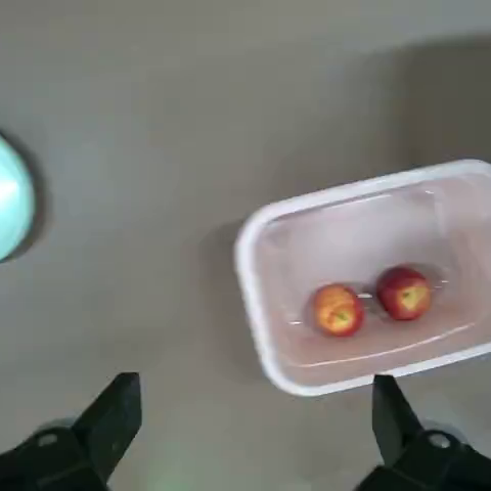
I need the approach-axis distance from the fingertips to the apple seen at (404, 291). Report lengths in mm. ~378 mm.
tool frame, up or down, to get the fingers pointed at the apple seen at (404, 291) Down.
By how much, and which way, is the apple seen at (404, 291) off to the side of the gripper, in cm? 17 cm to the right.
